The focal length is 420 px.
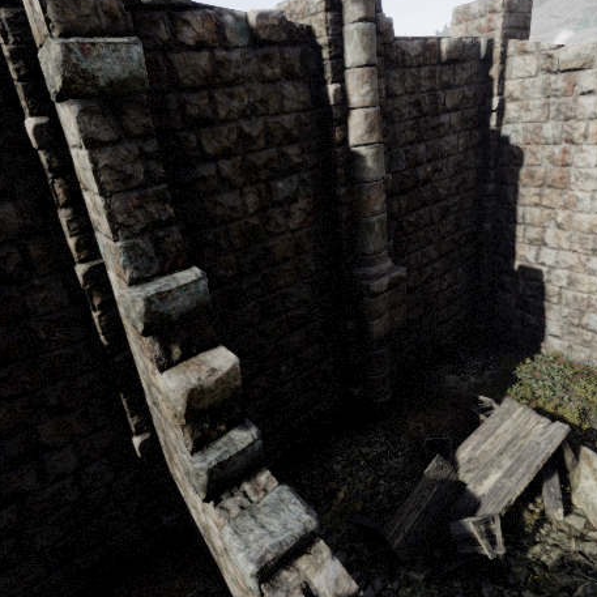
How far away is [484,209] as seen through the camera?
1048cm

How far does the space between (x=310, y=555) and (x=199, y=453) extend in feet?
5.38

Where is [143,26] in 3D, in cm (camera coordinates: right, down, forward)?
(-191, -338, 533)

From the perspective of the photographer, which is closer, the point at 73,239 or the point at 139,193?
the point at 139,193

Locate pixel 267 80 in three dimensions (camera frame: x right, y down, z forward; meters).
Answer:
(-0.46, -3.35, 6.42)

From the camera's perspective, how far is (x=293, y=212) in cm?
731

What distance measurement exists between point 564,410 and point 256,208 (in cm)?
748

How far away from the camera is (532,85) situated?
29.1ft

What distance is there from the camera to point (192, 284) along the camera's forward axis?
4835 millimetres

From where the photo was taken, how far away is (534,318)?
10.6 metres

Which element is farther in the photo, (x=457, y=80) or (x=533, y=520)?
(x=457, y=80)

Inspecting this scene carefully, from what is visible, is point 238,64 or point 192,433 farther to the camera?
point 238,64

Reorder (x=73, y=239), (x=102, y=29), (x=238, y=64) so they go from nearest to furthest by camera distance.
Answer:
(x=102, y=29)
(x=73, y=239)
(x=238, y=64)

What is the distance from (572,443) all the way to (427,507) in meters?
3.37

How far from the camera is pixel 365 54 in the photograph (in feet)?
21.9

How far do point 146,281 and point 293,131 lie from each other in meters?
3.66

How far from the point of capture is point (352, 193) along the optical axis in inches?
297

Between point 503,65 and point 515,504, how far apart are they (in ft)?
30.2

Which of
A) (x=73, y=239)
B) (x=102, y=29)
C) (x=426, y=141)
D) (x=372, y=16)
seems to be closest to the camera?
(x=102, y=29)

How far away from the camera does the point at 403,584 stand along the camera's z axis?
5990 mm

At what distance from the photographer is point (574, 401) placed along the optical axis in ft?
28.9

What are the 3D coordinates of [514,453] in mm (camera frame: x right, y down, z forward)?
(3691, 2648, 6882)

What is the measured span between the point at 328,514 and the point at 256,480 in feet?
9.94
